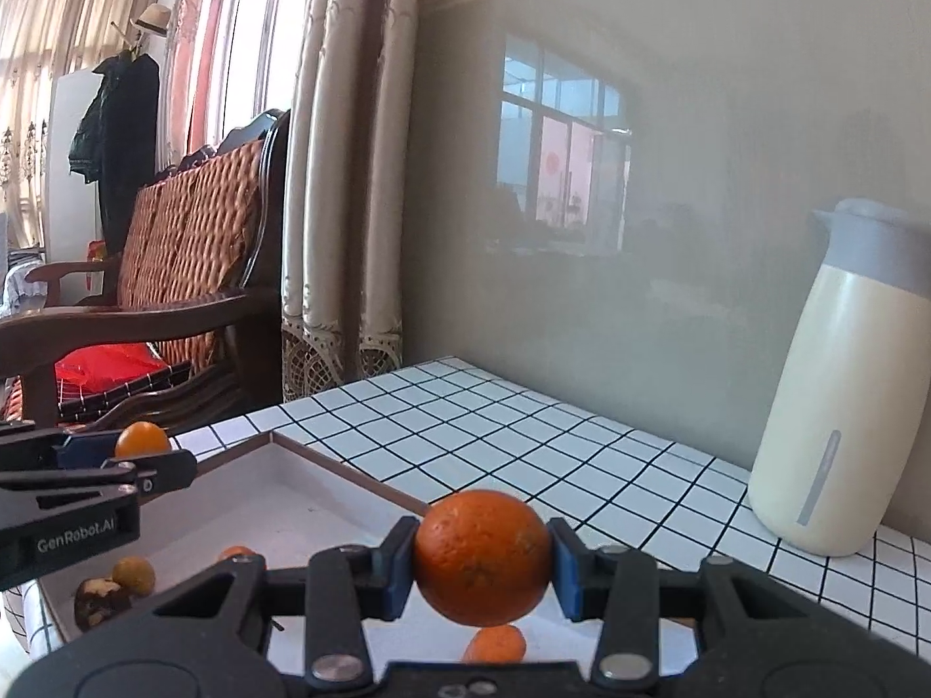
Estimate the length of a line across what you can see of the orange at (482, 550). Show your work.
Physical size ≈ 3.6 cm
Edges: (482, 490), (482, 626)
Apparent size = 626 - 490 = 136 px
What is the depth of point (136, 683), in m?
0.04
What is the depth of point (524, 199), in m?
0.56
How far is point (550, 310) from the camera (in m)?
0.58
